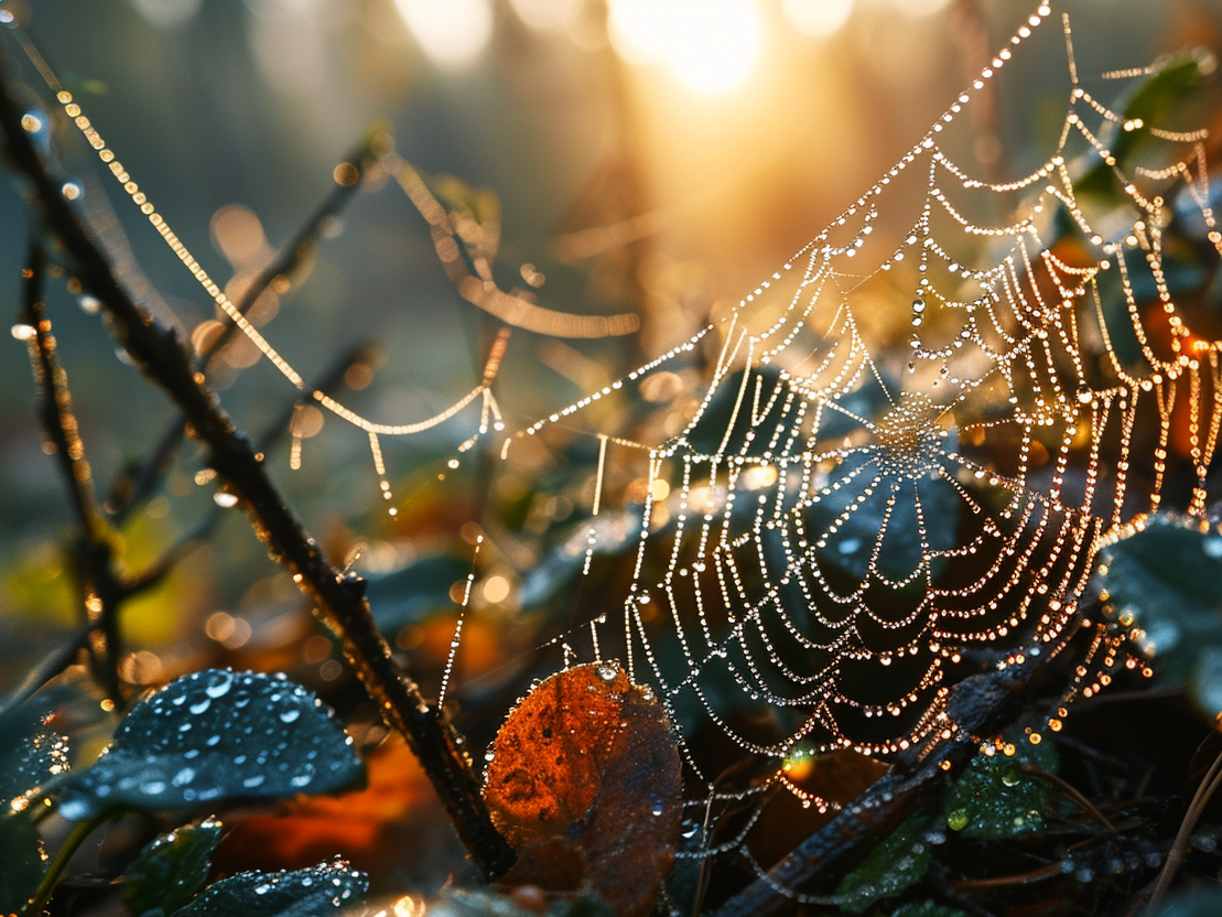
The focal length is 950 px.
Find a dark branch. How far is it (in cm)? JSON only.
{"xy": [78, 485], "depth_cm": 18.7}
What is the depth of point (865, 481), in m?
0.21
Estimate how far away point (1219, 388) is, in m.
0.22
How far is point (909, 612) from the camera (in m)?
0.19
